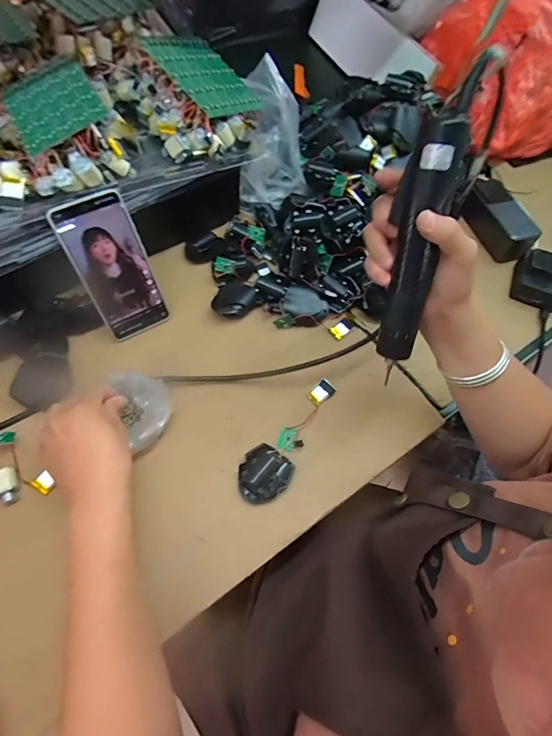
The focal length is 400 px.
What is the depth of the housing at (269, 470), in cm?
43.0
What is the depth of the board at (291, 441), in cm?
45.7
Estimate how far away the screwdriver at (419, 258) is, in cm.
34.1
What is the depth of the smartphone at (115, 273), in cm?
47.1
